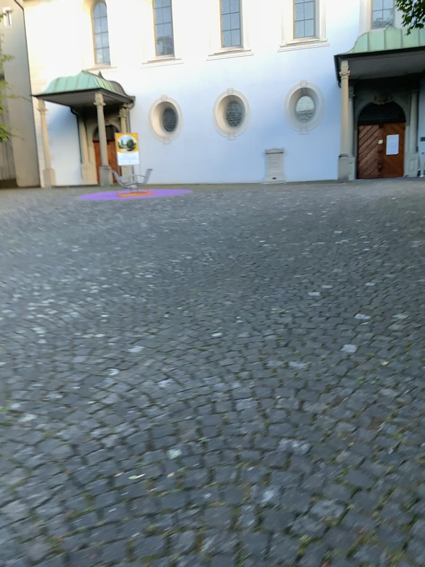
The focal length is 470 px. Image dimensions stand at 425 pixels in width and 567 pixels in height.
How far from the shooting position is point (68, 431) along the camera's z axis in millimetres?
2180

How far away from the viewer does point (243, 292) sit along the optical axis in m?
4.27

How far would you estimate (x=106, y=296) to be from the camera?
14.4 feet

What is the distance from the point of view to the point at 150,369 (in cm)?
279

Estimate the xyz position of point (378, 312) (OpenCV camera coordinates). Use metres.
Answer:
(1.22, 0.26, 3.45)

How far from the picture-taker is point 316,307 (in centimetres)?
371

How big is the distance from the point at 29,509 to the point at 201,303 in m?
2.47

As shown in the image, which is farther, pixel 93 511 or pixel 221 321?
pixel 221 321

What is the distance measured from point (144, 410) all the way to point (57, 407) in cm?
45

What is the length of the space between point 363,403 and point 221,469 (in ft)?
2.72

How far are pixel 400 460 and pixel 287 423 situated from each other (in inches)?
19.7

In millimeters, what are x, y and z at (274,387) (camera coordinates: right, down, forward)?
(329, 577, 2482)

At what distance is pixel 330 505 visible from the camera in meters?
1.64

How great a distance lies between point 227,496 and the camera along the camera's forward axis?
5.58 ft

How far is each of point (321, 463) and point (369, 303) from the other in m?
2.04

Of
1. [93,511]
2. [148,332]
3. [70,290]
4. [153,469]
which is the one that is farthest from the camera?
[70,290]

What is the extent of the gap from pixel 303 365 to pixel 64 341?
1652mm

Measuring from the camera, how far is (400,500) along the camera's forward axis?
1.64m

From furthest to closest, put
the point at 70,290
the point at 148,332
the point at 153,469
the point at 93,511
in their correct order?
1. the point at 70,290
2. the point at 148,332
3. the point at 153,469
4. the point at 93,511

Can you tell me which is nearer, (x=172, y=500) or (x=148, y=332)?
(x=172, y=500)

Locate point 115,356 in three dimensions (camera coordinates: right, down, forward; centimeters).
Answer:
(-61, 50, 300)

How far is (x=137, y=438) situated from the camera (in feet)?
6.86

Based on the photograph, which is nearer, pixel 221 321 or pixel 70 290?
pixel 221 321
